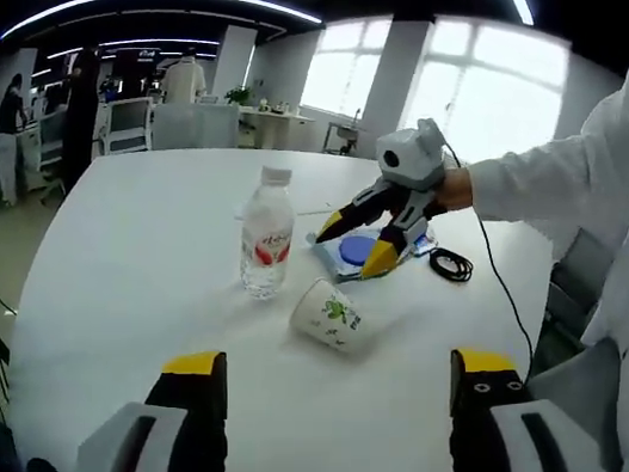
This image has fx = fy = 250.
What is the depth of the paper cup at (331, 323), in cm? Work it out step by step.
True span ≈ 6.0 cm
Opposite edges: (318, 341), (350, 300)
Span in the image = √((350 - 318)² + (341 - 300)²) = 52 px
Distance = focal length · true span / span in the image = 250 · 6.0 / 52 = 28.8 cm
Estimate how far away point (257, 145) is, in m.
3.97
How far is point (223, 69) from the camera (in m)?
4.11
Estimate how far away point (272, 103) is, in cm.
485.1
